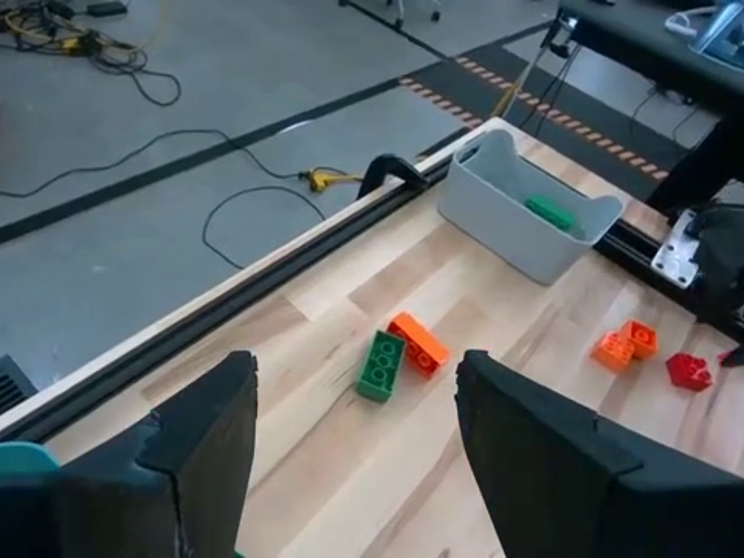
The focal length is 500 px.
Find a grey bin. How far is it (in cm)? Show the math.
Pixel: (492, 203)
Edge pixels: (452, 164), (588, 247)
Apparent size = √((588 - 452)² + (247 - 164)²) = 159 px
Actual size ≈ 18.1 cm
Depth = focal length × actual size / apparent size = 500 × 18.1 / 159 = 56.9 cm
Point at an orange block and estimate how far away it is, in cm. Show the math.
Pixel: (427, 351)
Edge pixels: (392, 320), (438, 366)
Apparent size = √((438 - 392)² + (366 - 320)²) = 65 px
Actual size ≈ 6.1 cm
Depth = focal length × actual size / apparent size = 500 × 6.1 / 65 = 46.9 cm
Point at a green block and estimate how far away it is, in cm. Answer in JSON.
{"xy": [375, 385], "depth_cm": 45.6}
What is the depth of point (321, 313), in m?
0.521
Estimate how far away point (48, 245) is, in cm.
157.0
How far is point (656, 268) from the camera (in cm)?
64.0
